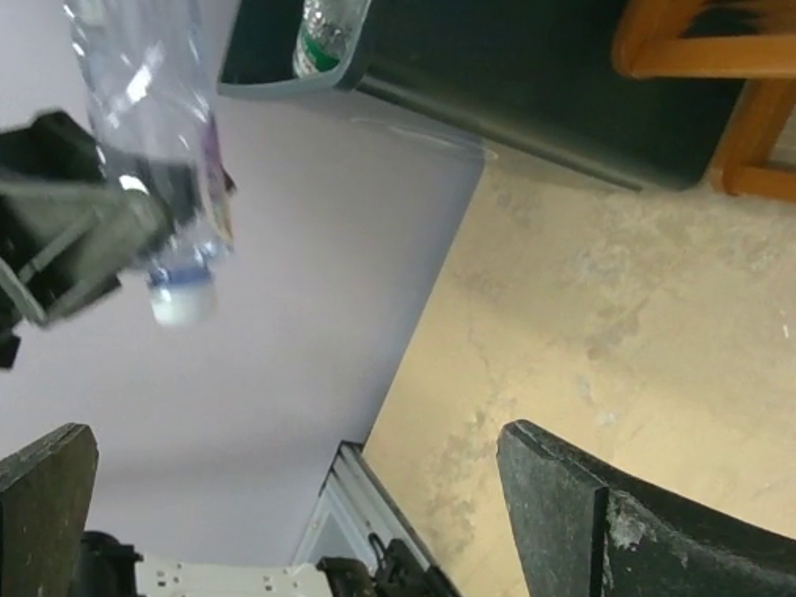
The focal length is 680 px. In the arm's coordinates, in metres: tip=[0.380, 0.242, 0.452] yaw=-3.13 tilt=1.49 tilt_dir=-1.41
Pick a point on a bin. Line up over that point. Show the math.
Bin: at (504, 66)
Where the gripper would land: right of the picture
Error right in the picture ≈ -0.071 m
Error up in the picture ≈ 0.314 m
Picture right, in the arm's axes = (cos(yaw), sin(yaw)) = (cos(-3.13), sin(-3.13)) = (-1.000, -0.012)
Picture up, in the arm's axes = (-sin(yaw), cos(yaw)) = (0.012, -1.000)
Move = error right · picture right + error up · picture up = -0.071 · (-1.000, -0.012) + 0.314 · (0.012, -1.000) = (0.075, -0.313) m
Goal = tip + move = (0.380, 0.242) + (0.075, -0.313) = (0.455, -0.071) m
Distance to move = √(0.075² + (-0.313)²) = 0.322 m
Already lined up (within 0.02 m)? 0.322 ≥ 0.02, so no
